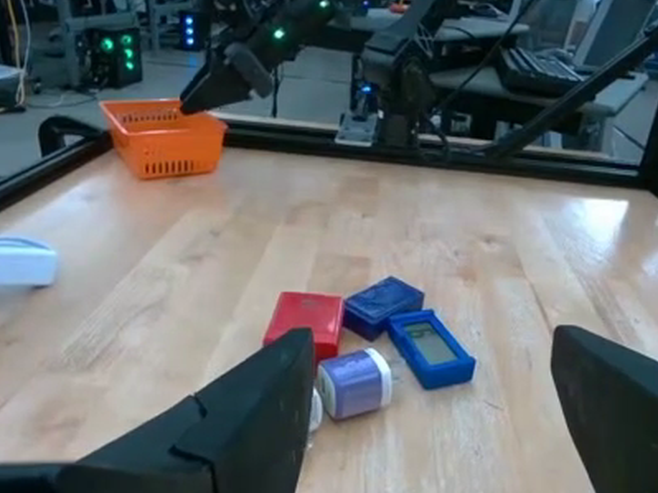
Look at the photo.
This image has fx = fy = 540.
(1) What distance separates the point at x=221, y=319 from the camera, in inches?
Solution: 15.4
(2) Estimate depth: the point at x=281, y=129. Answer in inches.
Solution: 31.0
(3) Please report the distance between the lens and the point at x=266, y=462. Answer in inches.
Solution: 3.0
(4) Ranking the point at x=477, y=132 and the point at x=28, y=28 by distance from the camera, which comes out farther?
Solution: point at x=28, y=28
(5) depth of the point at x=155, y=46 relative to the point at x=246, y=25, how much more
Answer in inches.
Solution: 175.8
